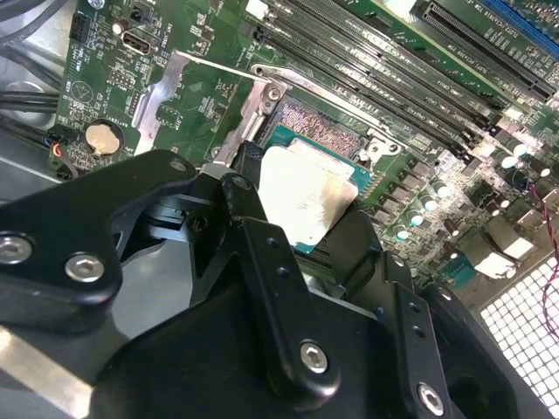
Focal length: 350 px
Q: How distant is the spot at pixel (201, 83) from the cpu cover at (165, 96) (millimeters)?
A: ~23mm.
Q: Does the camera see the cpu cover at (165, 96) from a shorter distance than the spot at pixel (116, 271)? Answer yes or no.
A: No.
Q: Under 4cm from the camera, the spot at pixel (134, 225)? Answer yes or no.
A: No.
